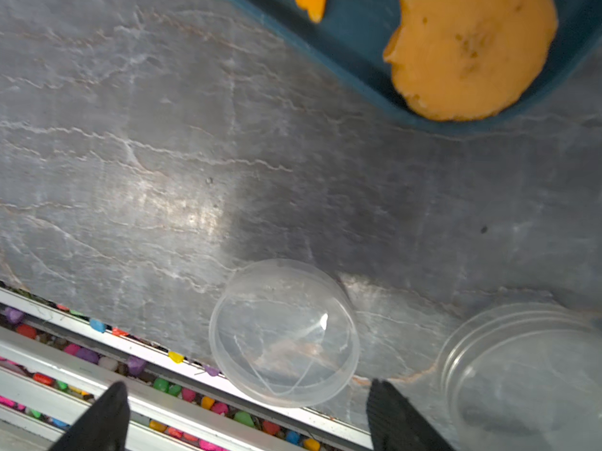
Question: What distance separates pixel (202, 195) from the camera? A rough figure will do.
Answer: 5in

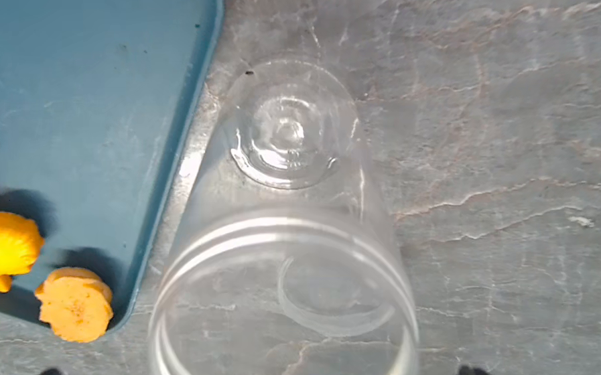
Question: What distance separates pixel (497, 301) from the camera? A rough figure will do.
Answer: 10in

